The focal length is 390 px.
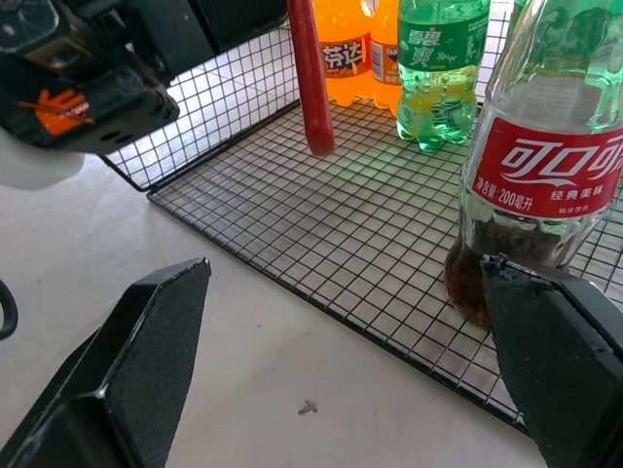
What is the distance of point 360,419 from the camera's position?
0.173 m

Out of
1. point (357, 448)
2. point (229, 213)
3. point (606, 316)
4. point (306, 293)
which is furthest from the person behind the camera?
point (229, 213)

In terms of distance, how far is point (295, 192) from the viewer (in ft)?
0.985

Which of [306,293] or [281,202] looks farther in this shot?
[281,202]

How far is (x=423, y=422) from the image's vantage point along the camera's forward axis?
16.8 centimetres

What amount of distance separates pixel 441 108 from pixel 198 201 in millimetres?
198

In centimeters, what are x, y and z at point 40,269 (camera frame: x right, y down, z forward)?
(-18.7, 2.6, 27.1)

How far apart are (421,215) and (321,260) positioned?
7.7 centimetres

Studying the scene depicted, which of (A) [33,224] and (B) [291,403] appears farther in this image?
(A) [33,224]

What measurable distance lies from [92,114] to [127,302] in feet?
0.171

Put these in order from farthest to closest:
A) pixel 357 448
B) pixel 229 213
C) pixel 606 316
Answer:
pixel 229 213, pixel 357 448, pixel 606 316

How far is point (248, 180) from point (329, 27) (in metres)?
0.154

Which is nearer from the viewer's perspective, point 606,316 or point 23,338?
point 606,316

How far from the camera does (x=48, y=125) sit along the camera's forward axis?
0.096 metres

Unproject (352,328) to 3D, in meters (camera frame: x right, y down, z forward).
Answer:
(0.026, 0.051, 0.206)

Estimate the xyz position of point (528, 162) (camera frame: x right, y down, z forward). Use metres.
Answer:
(0.077, -0.025, 0.132)

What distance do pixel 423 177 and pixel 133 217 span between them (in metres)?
0.227

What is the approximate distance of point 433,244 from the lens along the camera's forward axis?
0.243 metres

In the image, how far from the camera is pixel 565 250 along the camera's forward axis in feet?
0.499

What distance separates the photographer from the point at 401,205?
27.4 centimetres

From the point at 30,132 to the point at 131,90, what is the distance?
0.028 m

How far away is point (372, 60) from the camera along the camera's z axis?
34.1 cm

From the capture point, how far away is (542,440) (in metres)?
0.072
